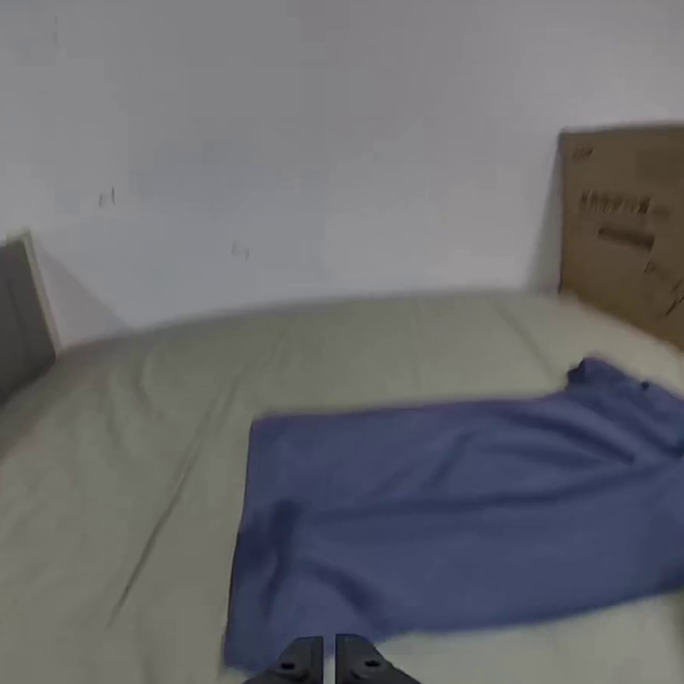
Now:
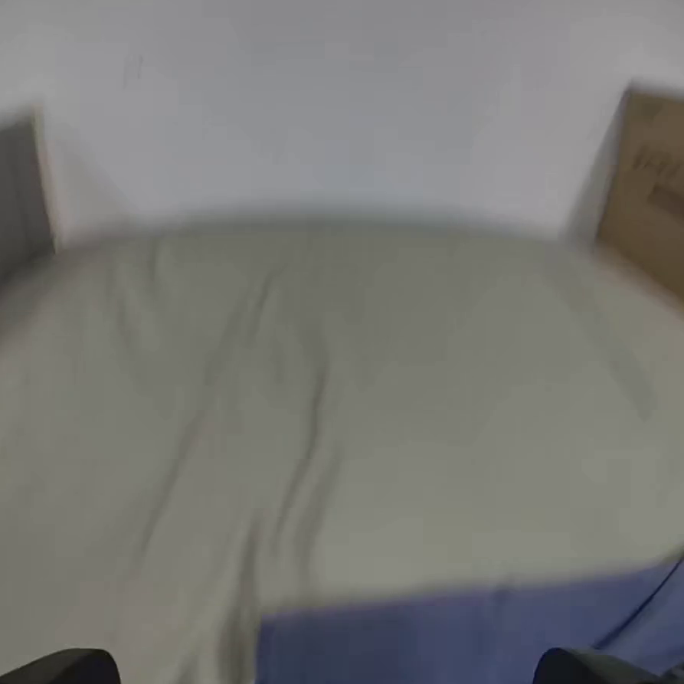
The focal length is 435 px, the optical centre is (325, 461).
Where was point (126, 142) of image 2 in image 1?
[110, 257]
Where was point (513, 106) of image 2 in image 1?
[458, 176]
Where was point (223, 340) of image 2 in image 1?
[200, 437]
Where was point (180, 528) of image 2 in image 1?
[159, 601]
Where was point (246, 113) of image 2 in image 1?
[215, 222]
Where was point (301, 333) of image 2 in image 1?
[269, 424]
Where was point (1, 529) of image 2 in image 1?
[8, 609]
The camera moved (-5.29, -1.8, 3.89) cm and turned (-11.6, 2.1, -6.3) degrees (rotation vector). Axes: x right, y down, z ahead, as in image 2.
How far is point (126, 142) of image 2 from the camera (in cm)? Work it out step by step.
Match in image 1: (110, 257)
Lens distortion: too large to triangulate
Depth by eye ≈ 81.3 cm
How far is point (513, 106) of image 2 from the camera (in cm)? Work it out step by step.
Match in image 1: (458, 176)
Lens distortion: too large to triangulate
Depth by eye ≈ 78.2 cm
